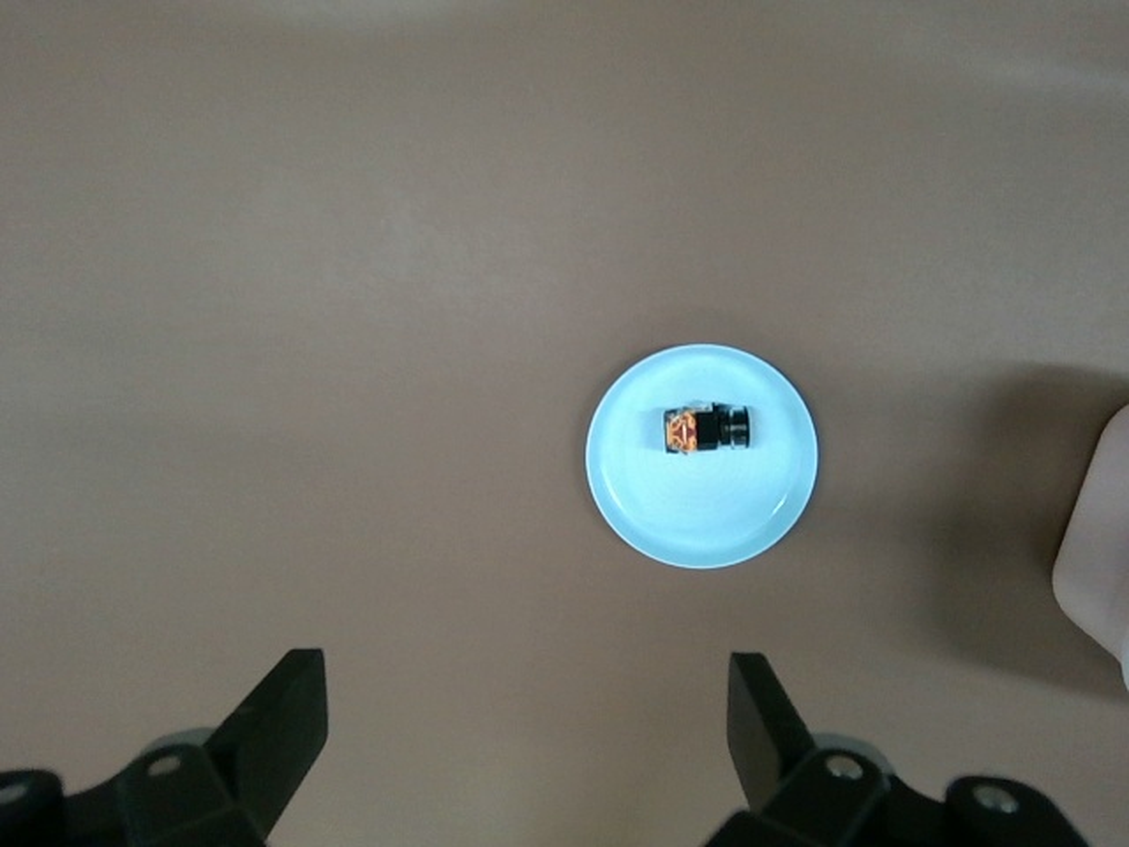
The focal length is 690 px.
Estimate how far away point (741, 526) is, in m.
0.567
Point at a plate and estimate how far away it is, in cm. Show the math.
Position in the image: (699, 510)
Edges: (586, 456), (817, 456)
Apparent size = 817 - 586 = 231 px
Physical size ~ 18.6 cm
Distance = focal length * physical size / apparent size = 690 * 18.6 / 231 = 55.6 cm
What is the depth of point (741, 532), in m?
0.568
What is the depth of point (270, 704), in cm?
12.5
